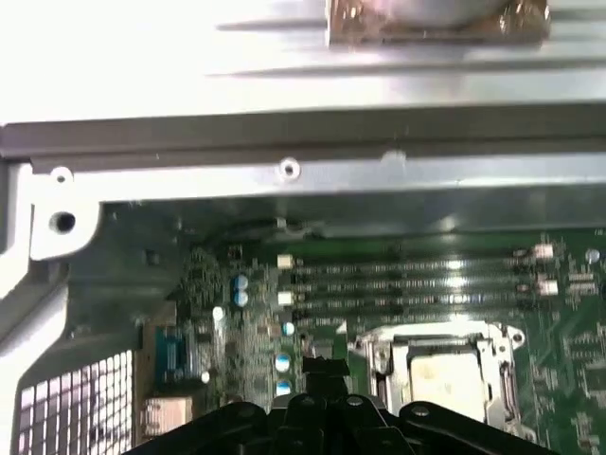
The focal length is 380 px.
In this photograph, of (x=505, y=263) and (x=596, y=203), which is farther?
(x=505, y=263)

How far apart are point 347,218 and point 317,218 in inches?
0.64

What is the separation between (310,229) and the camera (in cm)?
21.8

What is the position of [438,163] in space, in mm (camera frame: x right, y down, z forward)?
(30, -15, 83)

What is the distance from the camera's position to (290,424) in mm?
100

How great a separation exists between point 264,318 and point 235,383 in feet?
0.14

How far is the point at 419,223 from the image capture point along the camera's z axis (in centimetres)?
20.9

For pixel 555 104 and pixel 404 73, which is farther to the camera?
pixel 404 73

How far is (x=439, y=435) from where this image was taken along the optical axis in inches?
3.95

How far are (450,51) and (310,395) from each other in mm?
255

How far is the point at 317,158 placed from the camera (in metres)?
0.08

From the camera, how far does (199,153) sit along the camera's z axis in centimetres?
8.3

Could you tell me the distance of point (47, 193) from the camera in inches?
3.15

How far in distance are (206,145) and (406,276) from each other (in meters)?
0.17

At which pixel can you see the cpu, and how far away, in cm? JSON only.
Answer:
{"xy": [445, 374], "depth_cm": 21.3}

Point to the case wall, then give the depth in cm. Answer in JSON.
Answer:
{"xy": [285, 95], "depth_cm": 25.9}

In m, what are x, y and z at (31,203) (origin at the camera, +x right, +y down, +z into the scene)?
(-0.058, -0.006, 0.080)

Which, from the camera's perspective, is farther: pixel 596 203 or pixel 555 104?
pixel 596 203

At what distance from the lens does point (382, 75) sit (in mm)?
262
